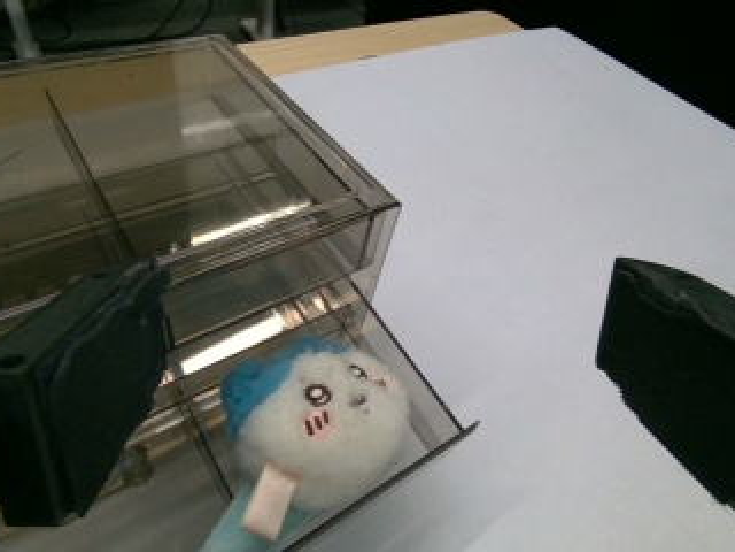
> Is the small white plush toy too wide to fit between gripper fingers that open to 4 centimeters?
Yes
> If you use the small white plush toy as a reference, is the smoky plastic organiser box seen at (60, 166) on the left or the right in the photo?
Left
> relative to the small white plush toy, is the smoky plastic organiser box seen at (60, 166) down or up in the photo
Up
